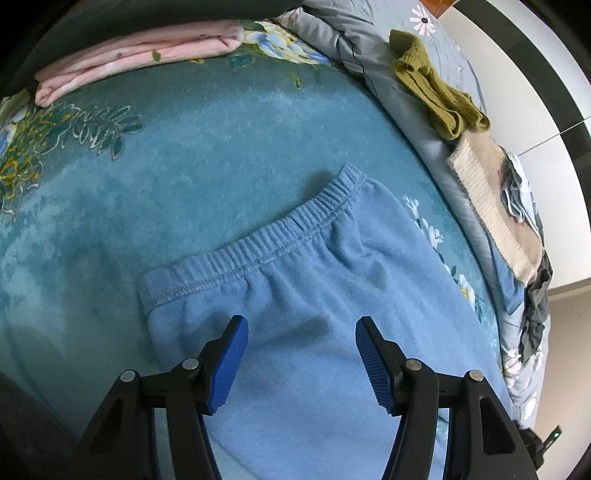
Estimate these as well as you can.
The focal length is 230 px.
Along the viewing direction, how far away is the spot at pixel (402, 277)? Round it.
0.19 m
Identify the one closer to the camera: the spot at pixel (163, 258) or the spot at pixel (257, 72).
the spot at pixel (163, 258)
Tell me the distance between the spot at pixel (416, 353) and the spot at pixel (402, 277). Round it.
0.08 m
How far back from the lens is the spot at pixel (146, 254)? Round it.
0.12 m
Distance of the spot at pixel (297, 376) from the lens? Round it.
0.13 m
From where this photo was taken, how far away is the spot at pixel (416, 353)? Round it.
0.18 m
